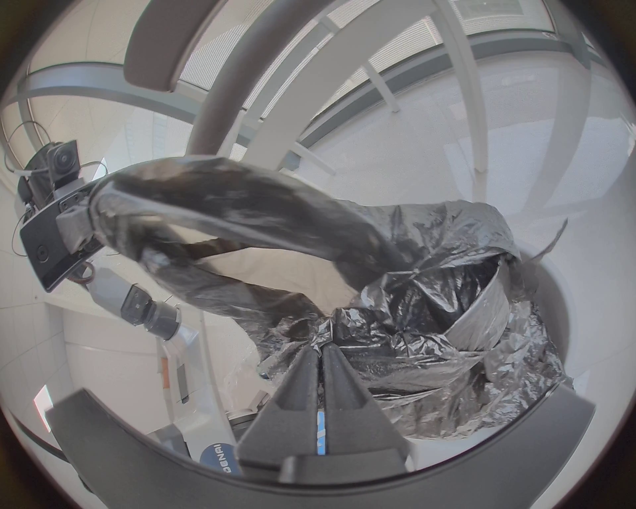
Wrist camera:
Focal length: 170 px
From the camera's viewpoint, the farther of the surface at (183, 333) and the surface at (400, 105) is the surface at (400, 105).
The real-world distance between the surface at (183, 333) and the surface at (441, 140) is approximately 79.3 centimetres.
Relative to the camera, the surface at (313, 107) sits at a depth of 13.4 centimetres.
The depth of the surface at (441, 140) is 33.8 centimetres.
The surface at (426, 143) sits 36.8 centimetres from the camera.
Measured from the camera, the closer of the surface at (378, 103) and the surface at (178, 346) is the surface at (178, 346).
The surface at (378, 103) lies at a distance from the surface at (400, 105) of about 10.9 centimetres.
